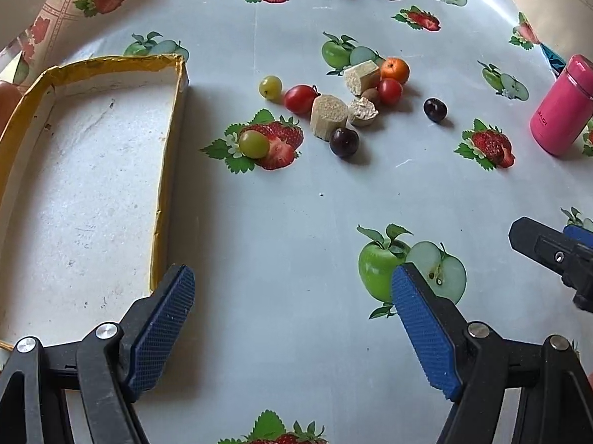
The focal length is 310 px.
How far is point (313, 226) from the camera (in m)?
0.24
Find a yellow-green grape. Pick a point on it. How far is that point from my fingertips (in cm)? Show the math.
Where the fingertips would meet: pixel (291, 265), depth: about 13.1 cm
Yellow-green grape: pixel (252, 144), depth: about 26.3 cm
Forward = object depth - fingertip depth = 26.3 - 13.1 = 13.2 cm
Right of the fingertips: about -3.4 cm
Down from the fingertips: about -7.0 cm
Distance = sqrt(forward^2 + right^2 + down^2) = sqrt(13.2^2 + (-3.4)^2 + (-7.0)^2) = 15.3 cm
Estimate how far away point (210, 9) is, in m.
0.37
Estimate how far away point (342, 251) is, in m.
0.23
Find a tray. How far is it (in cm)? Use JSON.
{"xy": [68, 230], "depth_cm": 21.6}
